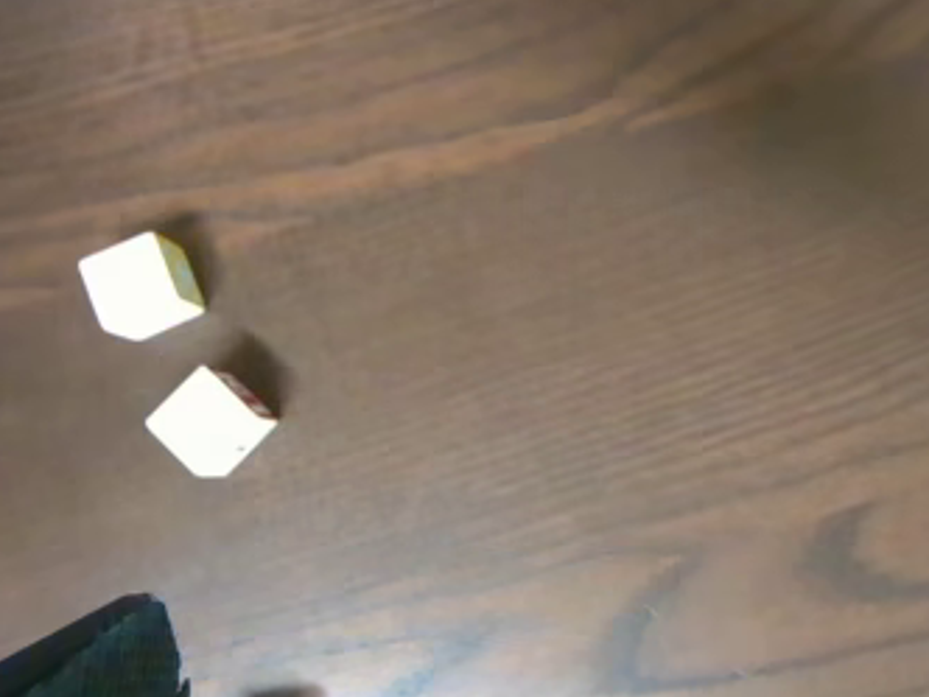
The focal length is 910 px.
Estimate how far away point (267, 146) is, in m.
0.388
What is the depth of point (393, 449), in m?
0.370
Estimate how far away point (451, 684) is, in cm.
35.6
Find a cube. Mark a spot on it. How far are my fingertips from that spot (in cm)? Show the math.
Where the fingertips would meet: at (602, 662), depth ≈ 9.5 cm
Cube: at (144, 289), depth ≈ 34.7 cm
Ahead = object depth − fingertip depth = 34.7 − 9.5 = 25.2 cm
Right of the fingertips ≈ -17.6 cm
Down from the fingertips ≈ -5.0 cm
Total distance = √(ahead² + right² + down²) = √(25.2² + (-17.6)² + (-5.0)²) = 31.1 cm
